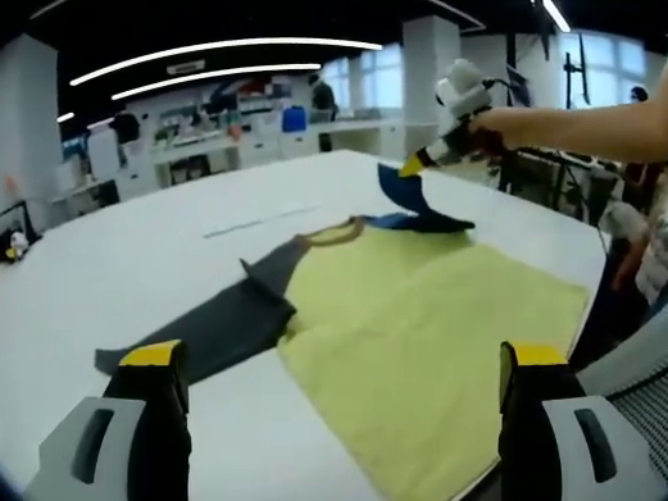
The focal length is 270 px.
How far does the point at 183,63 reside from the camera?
12.458 ft

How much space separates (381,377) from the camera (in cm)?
24.1

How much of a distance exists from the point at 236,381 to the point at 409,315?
212 millimetres

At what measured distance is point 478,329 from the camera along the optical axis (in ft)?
0.892

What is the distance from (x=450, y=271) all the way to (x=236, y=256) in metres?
0.346

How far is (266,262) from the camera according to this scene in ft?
1.388

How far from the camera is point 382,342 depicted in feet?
0.923

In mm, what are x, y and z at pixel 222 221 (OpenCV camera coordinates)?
(-255, -64, 583)

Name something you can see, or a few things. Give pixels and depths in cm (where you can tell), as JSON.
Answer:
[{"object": "white worktop", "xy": [177, 231], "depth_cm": 55.3}, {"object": "mesh chair", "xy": [664, 391]}, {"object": "seated person", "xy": [659, 244]}]

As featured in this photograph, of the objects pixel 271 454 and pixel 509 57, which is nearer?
pixel 271 454

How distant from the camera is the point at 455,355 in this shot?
0.248 meters

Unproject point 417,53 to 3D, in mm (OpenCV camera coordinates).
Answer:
(1295, -3073, 3289)

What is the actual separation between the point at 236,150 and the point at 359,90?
12.691 ft

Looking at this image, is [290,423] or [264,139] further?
[264,139]

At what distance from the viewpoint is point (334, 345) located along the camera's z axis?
287mm

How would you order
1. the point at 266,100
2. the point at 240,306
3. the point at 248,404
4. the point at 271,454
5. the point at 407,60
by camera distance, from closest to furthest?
the point at 271,454
the point at 248,404
the point at 240,306
the point at 407,60
the point at 266,100

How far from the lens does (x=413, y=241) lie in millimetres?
450

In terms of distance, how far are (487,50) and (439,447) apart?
16.979ft
